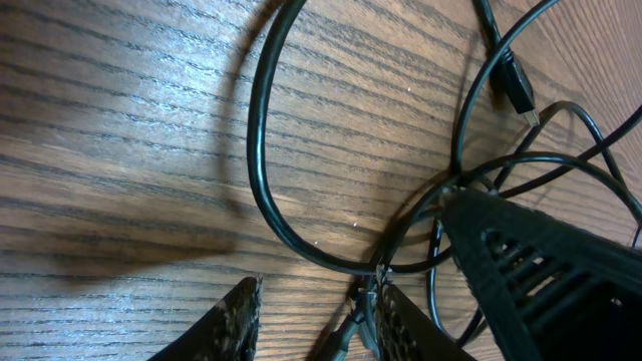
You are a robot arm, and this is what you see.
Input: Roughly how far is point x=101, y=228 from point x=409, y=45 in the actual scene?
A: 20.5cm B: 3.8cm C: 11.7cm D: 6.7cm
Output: C
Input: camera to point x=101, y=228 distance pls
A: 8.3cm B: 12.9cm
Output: A
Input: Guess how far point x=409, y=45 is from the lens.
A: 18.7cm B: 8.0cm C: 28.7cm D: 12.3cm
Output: D
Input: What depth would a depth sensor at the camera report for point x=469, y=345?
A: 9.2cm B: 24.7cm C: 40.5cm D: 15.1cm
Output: B
